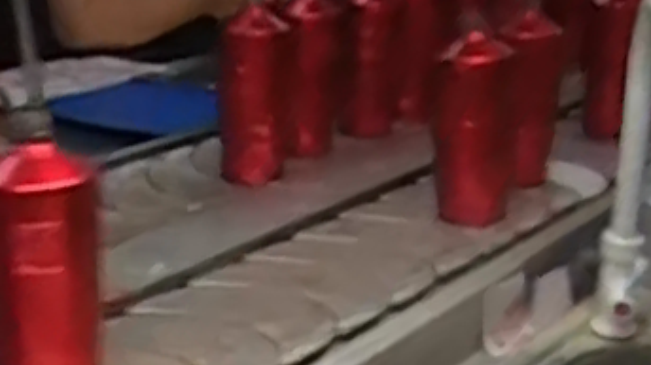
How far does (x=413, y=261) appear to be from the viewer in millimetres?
1030

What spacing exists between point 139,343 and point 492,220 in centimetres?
39.2

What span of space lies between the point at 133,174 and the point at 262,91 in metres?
0.16

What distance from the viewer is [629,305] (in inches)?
37.60

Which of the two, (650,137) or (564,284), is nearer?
(650,137)

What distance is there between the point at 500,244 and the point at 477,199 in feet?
0.28

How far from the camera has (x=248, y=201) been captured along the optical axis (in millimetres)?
1202

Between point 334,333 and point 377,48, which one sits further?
point 377,48

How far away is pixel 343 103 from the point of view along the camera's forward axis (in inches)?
55.48

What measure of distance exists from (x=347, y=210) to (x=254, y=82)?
0.559 feet

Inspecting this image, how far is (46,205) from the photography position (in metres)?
0.74

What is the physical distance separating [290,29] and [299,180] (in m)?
0.16

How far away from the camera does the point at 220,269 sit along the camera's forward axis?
1.04 m

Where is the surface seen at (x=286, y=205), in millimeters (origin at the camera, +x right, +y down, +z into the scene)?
(-40, 24, 1192)

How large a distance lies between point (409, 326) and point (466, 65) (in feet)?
0.85

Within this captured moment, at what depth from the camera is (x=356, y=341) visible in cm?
90.9

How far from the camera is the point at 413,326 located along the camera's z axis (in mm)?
967

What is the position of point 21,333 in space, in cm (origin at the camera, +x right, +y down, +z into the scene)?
(-20.1, 10.0, 75.9)

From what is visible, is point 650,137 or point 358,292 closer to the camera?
point 650,137

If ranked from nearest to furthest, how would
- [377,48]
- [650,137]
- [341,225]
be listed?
[650,137]
[341,225]
[377,48]

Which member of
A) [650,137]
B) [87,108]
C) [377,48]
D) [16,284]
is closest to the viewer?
[16,284]

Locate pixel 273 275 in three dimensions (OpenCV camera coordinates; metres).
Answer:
(-0.046, 0.082, 1.017)

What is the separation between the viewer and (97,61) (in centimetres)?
170.6
